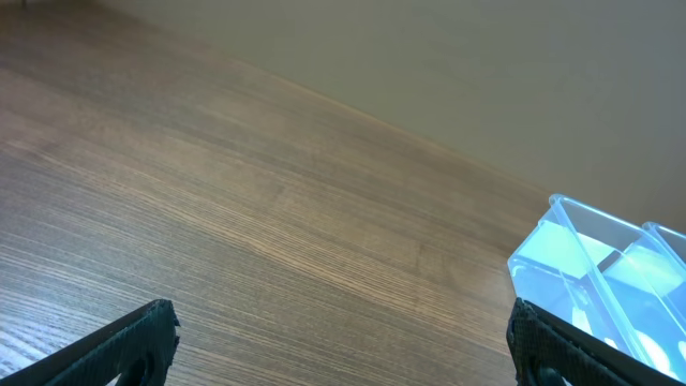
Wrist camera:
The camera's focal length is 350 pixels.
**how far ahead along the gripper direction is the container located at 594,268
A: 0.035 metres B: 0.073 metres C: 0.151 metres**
C

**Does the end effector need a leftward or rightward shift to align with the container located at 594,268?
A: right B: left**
A

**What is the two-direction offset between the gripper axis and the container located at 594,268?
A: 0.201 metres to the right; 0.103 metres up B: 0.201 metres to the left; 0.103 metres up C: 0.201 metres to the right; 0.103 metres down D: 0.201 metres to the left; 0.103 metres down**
C

